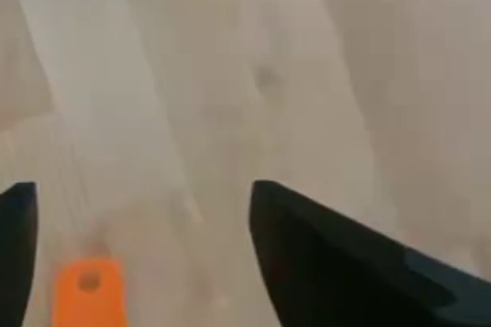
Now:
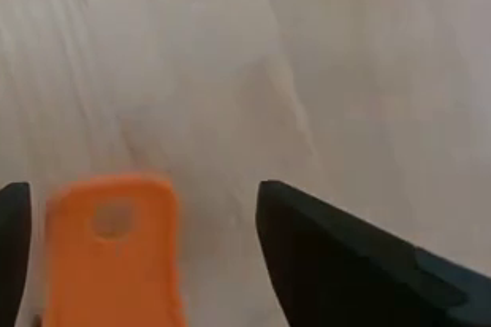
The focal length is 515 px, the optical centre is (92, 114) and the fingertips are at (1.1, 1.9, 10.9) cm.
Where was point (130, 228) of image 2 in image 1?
[99, 289]
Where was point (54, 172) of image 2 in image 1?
[56, 255]
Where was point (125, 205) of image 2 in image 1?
[96, 274]
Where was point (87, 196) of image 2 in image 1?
[75, 269]
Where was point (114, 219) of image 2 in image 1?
[89, 281]
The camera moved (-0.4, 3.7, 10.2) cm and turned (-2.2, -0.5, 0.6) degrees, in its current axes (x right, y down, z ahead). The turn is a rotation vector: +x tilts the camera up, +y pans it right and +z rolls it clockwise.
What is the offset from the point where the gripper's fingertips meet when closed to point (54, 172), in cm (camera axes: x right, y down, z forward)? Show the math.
In image 1: (56, 255)
Lens distortion: small
Corrected for the turn = (56, 255) rotated by (2.2, 0.5, -0.6) degrees = (62, 234)
Parallax in y = 234 - 172 = 62 px
Pixels from centre = 234 - 114 = 120 px
Depth = (focal length * move down - pixels from centre * move ahead) / parallax = (515 * 3.7 - 120 * 10.2) / 62 = (1905.5 - 1224) / 62 = 681.5 / 62 = 11.0 cm
Right of the camera = (x - centre x) * depth / focal length = (54 - 92) * 11.0 / 515 = -0.8 cm
Down from the camera = (y - centre y) * depth / focal length = (172 - 114) * 11.0 / 515 = 1.2 cm
Offset = (right, down, depth) - fingertips = (-0.8, 1.2, 11.0) - (1.1, 1.9, 10.9) = (-1.9, -0.7, 0.1) cm
Between the fingers? yes
